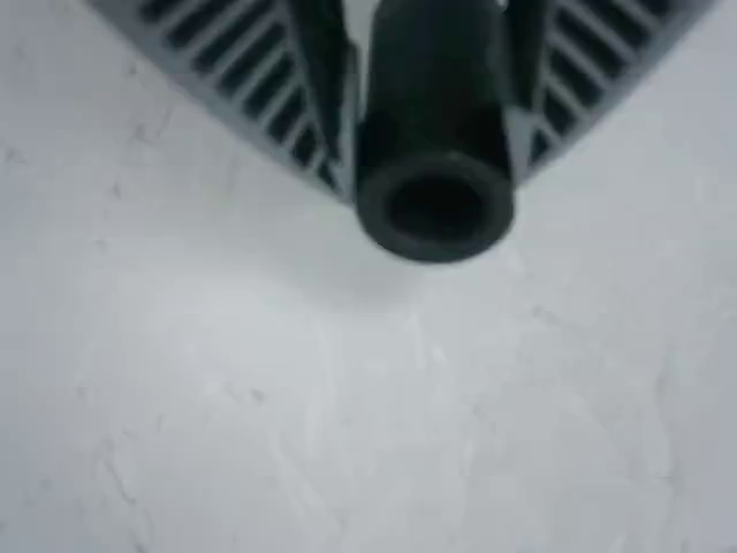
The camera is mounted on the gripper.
<question>The spot at (469, 97) further away than the spot at (188, 355)? (yes/no)</question>
<answer>No.</answer>
<question>Which is closer to where the photo was taken from, the spot at (451, 113) or the spot at (190, 391)?</question>
<answer>spot at (451, 113)</answer>
<question>Quick one: depth of the spot at (209, 426)? I need it in cm. Leave out the unit.</question>
<answer>15.5</answer>
<question>Tell me how far it is between the spot at (469, 97) and the spot at (188, 355). I need it in cm. Leave out the unit.</question>
<answer>11.8</answer>
